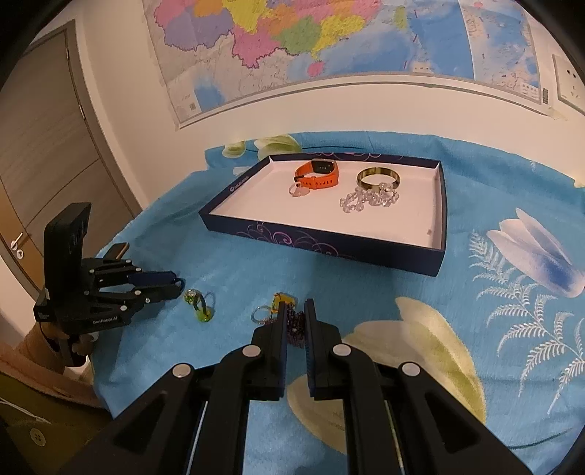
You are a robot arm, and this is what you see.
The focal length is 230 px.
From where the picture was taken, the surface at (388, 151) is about 32.9 cm away.
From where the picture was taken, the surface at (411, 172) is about 27.7 cm away.
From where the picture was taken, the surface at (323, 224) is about 25.2 cm away.
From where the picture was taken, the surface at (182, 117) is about 54.1 cm away.
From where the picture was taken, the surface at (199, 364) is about 16.0 cm away.
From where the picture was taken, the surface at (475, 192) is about 22.0 cm away.
